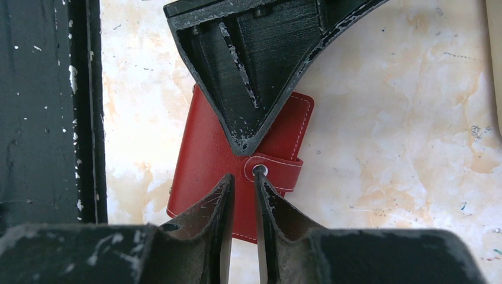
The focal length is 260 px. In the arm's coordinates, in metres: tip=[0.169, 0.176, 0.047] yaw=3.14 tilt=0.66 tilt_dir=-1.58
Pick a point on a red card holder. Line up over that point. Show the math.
Red card holder: at (208, 160)
Spot straight below the gripper: (244, 171)
Offset right in the image ≈ -0.024 m
Offset up in the image ≈ 0.006 m
Image right, in the arm's axes = (cos(yaw), sin(yaw)) = (cos(3.14), sin(3.14)) = (-1.000, 0.002)
Image up, in the arm's axes = (-sin(yaw), cos(yaw)) = (-0.002, -1.000)
Move = offset right × image right + offset up × image up = -0.024 × (-1.000, 0.002) + 0.006 × (-0.002, -1.000) = (0.024, -0.006) m
Goal = tip + move = (0.169, 0.176) + (0.024, -0.006) = (0.193, 0.170) m
Length of the move = √(0.024² + (-0.006)²) = 0.025 m
Lined up already (within 0.02 m)? 0.025 ≥ 0.02, so no
